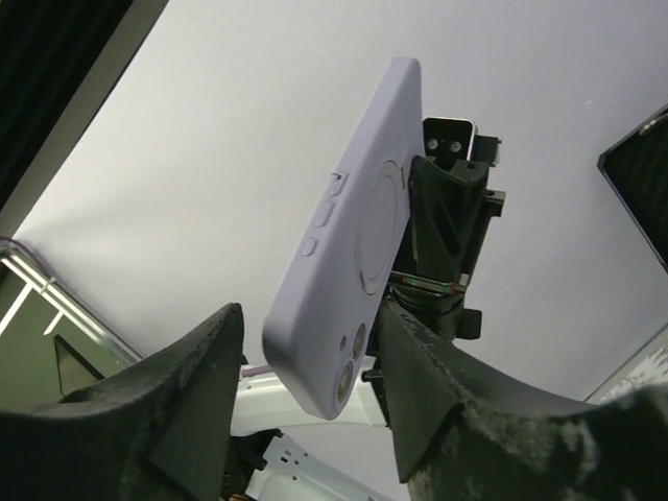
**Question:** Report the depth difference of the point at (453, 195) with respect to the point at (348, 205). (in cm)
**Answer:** ~12.3 centimeters.

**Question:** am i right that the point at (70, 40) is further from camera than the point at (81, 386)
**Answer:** Yes.

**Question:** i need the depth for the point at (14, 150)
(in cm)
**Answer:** ~218.1 centimeters.

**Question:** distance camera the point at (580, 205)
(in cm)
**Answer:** ~71.9 centimeters.

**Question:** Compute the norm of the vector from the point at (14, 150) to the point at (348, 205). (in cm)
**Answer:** ~263.4 centimeters.

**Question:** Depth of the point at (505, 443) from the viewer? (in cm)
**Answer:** ~5.0 centimeters.

